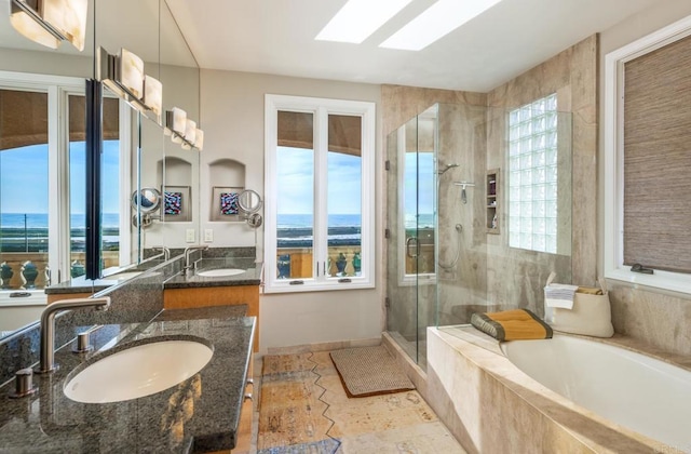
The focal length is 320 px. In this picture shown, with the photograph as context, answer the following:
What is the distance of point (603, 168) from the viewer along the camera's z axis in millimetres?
2182

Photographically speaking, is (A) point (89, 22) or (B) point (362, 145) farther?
(B) point (362, 145)

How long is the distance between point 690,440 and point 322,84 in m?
3.31

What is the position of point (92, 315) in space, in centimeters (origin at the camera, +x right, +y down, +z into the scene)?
(-96, 33, 121)

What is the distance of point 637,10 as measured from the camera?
1.94 metres

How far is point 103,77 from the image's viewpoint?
125 cm

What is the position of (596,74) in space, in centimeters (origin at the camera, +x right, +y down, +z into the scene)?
(174, -106, 220)

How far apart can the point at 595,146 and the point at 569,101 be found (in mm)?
451

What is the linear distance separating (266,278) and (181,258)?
746mm

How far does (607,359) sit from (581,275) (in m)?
0.64

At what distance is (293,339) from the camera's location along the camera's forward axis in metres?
2.97

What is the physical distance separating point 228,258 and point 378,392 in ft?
5.48

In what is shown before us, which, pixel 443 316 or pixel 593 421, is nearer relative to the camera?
pixel 593 421

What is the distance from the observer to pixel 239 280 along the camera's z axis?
2055 mm

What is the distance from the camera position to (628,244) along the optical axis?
2.04 meters

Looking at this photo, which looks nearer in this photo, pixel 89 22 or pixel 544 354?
pixel 89 22

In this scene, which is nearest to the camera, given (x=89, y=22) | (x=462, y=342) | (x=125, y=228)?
(x=89, y=22)

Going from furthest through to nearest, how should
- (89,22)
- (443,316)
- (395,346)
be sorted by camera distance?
(395,346) > (443,316) > (89,22)

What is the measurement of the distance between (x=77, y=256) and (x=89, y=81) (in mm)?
643

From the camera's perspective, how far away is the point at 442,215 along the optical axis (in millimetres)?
2576

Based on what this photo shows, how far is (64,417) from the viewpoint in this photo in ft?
2.34

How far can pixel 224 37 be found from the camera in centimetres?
229

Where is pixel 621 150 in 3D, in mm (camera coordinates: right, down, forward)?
(1804, -498, 2078)
